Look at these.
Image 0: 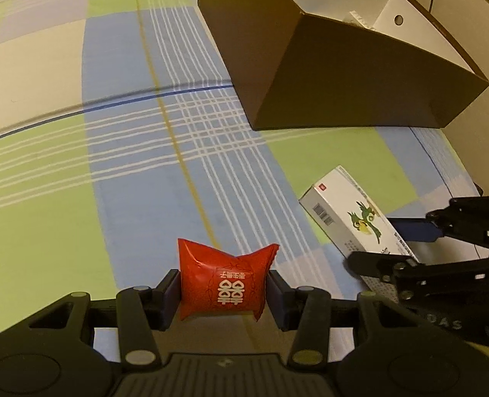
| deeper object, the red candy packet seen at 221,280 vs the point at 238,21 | the point at 238,21 |
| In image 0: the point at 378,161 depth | 27.4 centimeters |
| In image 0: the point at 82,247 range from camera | 16.5 centimeters |
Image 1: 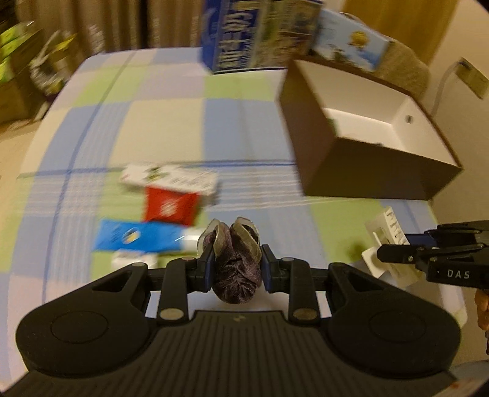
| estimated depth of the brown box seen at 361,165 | 27.0 centimeters |
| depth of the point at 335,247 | 28.7 centimeters |
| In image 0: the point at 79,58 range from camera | 23.7 centimeters |
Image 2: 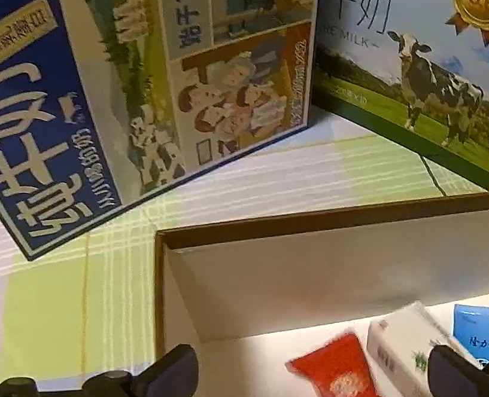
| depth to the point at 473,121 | 32.4 centimeters |
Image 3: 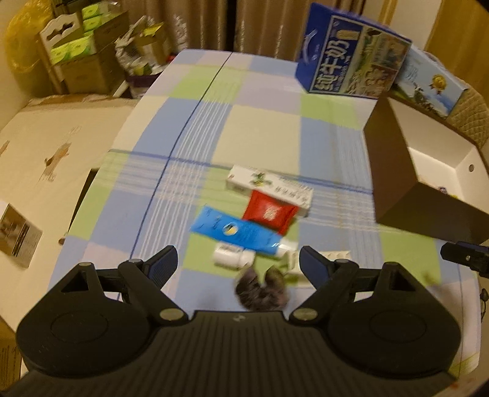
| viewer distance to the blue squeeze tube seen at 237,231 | 29.6 centimeters |
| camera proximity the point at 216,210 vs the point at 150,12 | the point at 216,210 |
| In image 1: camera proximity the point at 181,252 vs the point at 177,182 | the point at 181,252 |
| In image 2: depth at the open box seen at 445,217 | 20.5 centimeters |
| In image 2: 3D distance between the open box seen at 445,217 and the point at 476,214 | 1.9 centimeters |
